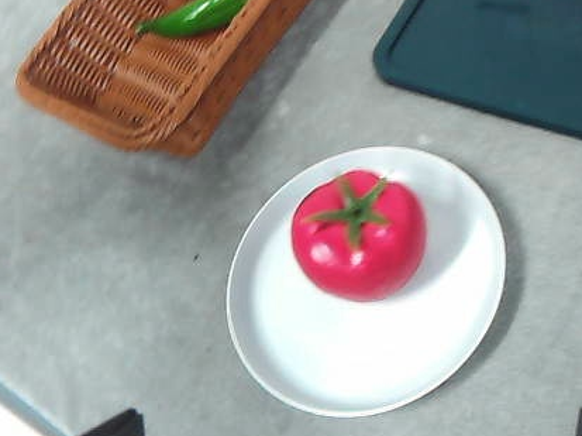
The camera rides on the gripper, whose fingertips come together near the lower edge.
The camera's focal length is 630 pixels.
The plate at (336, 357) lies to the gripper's left.
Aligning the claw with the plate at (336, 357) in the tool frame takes 16 millimeters left and 121 millimeters down.
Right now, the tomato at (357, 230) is 242 millimeters from the gripper tips.
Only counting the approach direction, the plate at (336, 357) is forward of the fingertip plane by 249 millimeters.
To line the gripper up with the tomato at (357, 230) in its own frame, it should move 3 millimeters left and 34 millimeters down.
